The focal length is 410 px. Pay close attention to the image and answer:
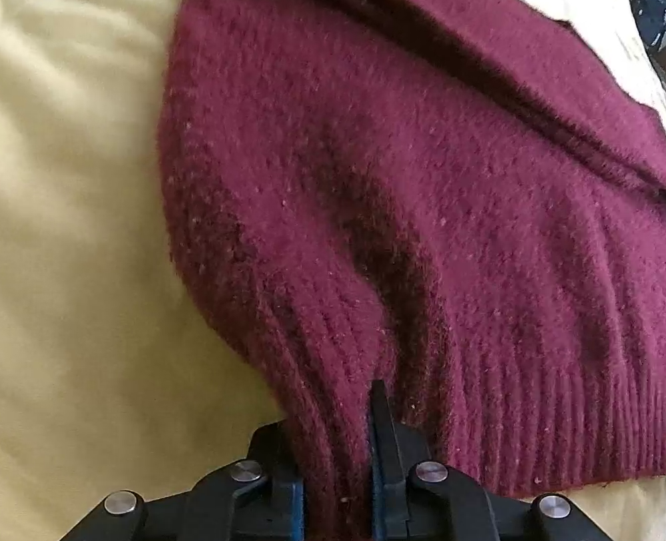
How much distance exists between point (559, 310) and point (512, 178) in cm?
7.7

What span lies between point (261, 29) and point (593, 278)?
0.227 meters

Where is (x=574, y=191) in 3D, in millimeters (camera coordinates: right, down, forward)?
(157, -53, 230)

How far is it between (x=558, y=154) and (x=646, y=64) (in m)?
1.219

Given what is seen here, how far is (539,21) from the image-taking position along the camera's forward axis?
11.84 inches

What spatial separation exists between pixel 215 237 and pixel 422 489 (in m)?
0.086

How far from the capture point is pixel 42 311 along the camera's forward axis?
0.375ft

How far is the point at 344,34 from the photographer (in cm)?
19.2

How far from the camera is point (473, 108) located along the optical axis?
0.702ft

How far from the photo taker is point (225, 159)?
5.26 inches

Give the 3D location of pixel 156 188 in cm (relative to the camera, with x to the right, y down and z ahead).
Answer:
(-6.6, -3.1, 14.2)

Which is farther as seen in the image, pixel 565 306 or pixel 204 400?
pixel 565 306

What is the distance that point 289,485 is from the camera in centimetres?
7.6

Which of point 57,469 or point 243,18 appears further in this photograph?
point 243,18

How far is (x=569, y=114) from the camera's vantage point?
24.5 cm

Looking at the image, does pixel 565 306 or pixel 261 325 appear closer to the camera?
pixel 261 325

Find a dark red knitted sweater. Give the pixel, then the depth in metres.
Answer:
[452, 183], 0.187 metres

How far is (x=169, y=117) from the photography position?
5.37 inches
